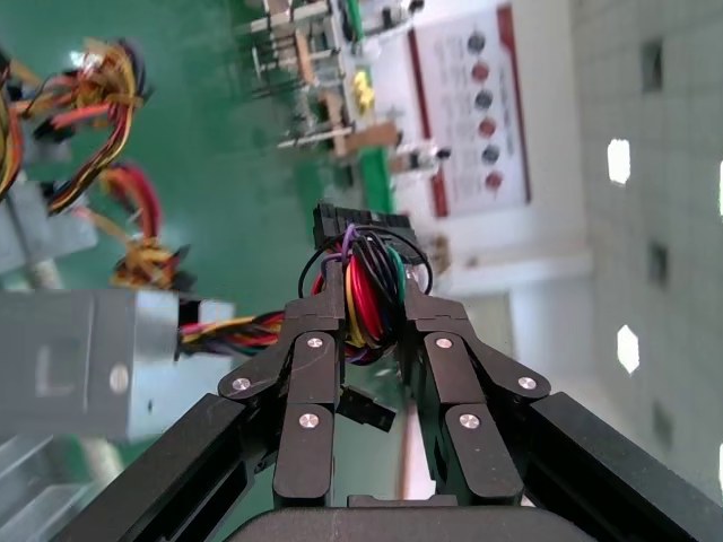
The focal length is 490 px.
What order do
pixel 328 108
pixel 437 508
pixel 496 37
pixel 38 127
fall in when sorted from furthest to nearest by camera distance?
pixel 496 37 > pixel 328 108 > pixel 38 127 > pixel 437 508

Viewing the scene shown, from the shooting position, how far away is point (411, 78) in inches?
271.54

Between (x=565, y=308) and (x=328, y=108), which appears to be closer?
(x=328, y=108)

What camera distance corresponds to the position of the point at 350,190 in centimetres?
588.6

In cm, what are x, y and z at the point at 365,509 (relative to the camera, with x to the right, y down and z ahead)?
(0.0, 3.3, 6.7)

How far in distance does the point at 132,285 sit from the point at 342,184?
5.49m

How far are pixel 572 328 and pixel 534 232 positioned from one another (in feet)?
5.09

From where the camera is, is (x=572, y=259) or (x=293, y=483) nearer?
(x=293, y=483)

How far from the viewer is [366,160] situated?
18.799 feet

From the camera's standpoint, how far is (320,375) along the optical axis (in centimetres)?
10.5

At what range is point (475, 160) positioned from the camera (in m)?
7.18

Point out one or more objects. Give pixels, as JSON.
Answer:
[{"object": "power supply", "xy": [35, 360]}]

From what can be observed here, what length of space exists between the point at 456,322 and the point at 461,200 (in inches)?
293.96

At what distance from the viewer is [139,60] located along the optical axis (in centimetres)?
44.7

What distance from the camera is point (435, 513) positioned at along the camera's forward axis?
0.219 ft

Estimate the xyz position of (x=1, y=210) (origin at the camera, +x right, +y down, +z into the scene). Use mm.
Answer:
(-266, -45, 349)

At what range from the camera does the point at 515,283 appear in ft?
24.49

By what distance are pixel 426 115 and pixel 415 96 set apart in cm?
31.1
